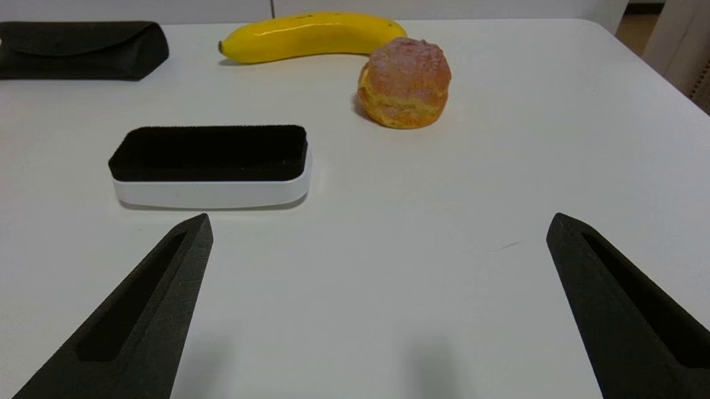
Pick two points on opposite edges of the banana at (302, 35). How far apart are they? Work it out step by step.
True size: about 18.8 cm
Edges: (220, 42), (403, 28)
Size in pixels = sqrt((403 - 220)^2 + (42 - 28)^2) = 184 px
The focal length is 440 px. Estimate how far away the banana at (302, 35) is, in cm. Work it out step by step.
Depth = focal length * true size / size in pixels = 440 * 18.8 / 184 = 45.0 cm
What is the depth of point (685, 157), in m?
0.33
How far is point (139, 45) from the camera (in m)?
0.45
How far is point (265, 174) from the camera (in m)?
0.27
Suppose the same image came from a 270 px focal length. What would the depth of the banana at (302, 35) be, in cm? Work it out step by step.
Depth = focal length * true size / size in pixels = 270 * 18.8 / 184 = 27.6 cm
